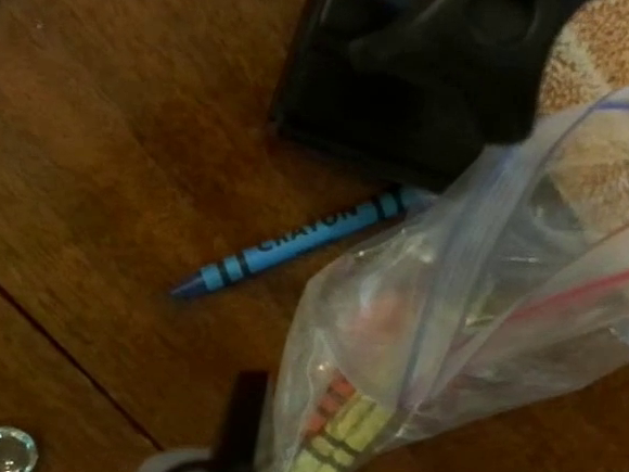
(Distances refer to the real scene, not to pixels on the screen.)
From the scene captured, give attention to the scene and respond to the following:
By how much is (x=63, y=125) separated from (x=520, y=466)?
183 millimetres

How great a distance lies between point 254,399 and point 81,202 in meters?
0.120

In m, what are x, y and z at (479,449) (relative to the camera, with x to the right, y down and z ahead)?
(0.056, 0.073, 0.264)

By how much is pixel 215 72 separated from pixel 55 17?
0.150 ft

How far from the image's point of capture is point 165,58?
0.770ft

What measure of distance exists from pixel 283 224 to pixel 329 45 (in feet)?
0.254

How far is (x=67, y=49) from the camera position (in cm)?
23.2

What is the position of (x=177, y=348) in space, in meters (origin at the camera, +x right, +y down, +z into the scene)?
(-0.042, 0.035, 0.247)

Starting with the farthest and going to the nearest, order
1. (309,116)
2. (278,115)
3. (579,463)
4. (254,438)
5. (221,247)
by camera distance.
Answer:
(579,463)
(221,247)
(278,115)
(309,116)
(254,438)

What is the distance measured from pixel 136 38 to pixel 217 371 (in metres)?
0.102

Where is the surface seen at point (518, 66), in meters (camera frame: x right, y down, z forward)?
(0.033, -0.027, 0.130)

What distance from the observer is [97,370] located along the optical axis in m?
0.245

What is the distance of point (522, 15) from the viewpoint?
5.06 inches

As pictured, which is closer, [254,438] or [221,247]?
[254,438]

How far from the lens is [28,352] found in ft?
0.792

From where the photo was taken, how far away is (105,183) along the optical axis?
238mm

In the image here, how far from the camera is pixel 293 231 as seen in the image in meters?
0.245

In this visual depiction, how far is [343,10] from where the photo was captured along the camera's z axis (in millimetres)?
174

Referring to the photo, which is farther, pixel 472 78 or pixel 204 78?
pixel 204 78

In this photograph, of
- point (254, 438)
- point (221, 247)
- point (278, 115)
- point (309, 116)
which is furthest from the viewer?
point (221, 247)

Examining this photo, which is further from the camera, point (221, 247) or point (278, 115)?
point (221, 247)

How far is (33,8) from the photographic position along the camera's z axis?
0.229 meters

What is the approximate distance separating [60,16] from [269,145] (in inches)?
2.68
